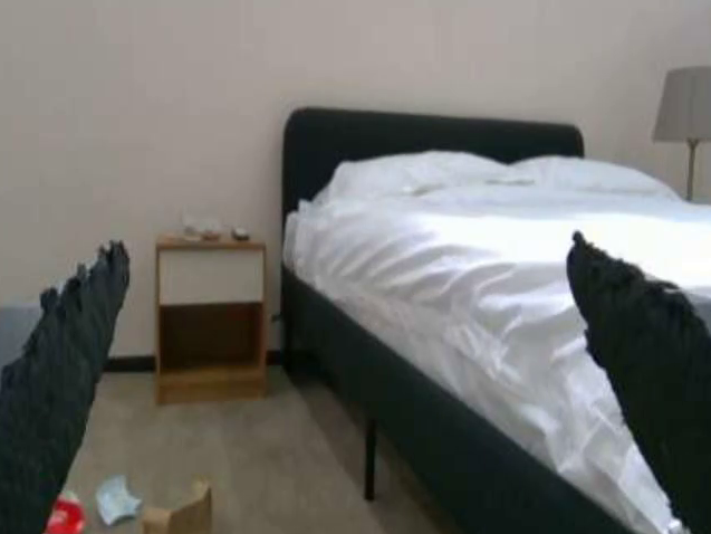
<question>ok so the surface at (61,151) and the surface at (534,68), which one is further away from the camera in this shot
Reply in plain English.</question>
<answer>The surface at (534,68), by depth.</answer>
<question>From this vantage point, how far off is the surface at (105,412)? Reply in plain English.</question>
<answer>Approximately 177 cm.</answer>
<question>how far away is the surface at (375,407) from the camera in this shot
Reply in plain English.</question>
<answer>Its depth is about 135 cm.</answer>
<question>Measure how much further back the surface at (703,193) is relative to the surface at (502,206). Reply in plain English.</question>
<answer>Approximately 148 cm.</answer>
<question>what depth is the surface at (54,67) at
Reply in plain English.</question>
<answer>194 cm.</answer>
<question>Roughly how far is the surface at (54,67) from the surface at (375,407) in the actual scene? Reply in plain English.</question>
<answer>Approximately 156 cm.</answer>
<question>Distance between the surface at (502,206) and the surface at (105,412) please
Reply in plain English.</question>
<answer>Approximately 137 cm.</answer>
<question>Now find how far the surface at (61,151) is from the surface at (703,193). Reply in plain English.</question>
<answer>Somewhere around 312 cm.</answer>
